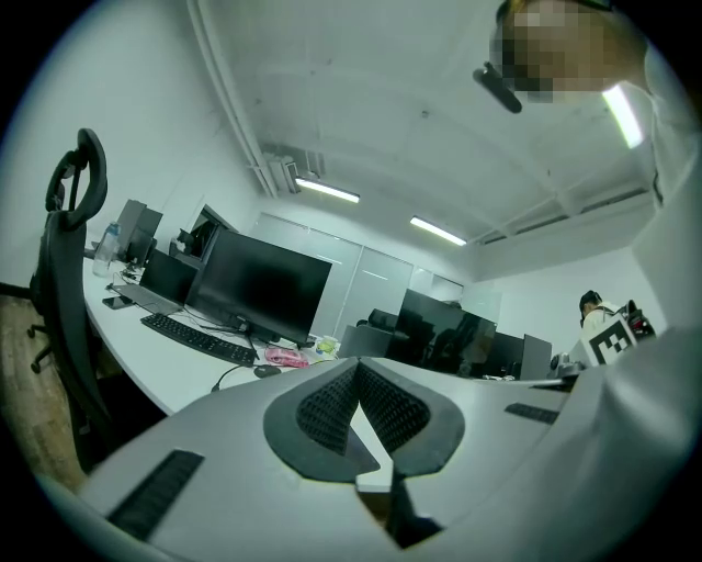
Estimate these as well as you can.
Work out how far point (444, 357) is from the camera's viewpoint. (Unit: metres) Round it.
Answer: 0.7
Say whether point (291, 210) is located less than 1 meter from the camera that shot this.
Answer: No.
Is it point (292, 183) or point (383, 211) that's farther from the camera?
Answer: point (383, 211)
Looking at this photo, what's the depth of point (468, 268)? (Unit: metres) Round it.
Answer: 3.6
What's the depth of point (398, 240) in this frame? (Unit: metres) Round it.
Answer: 3.4
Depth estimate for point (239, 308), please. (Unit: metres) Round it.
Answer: 0.6
